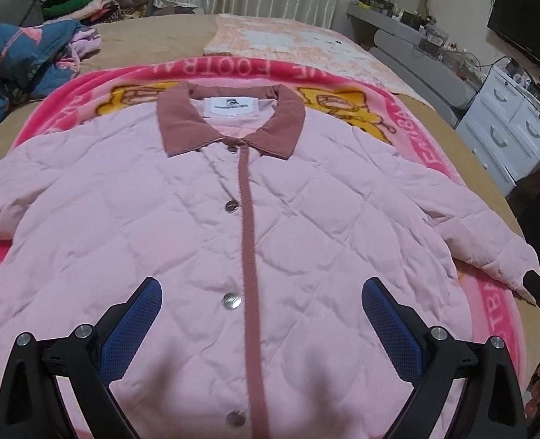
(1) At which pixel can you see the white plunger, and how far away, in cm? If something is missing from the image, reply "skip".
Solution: skip
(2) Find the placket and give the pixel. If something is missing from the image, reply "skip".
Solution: <247, 239>
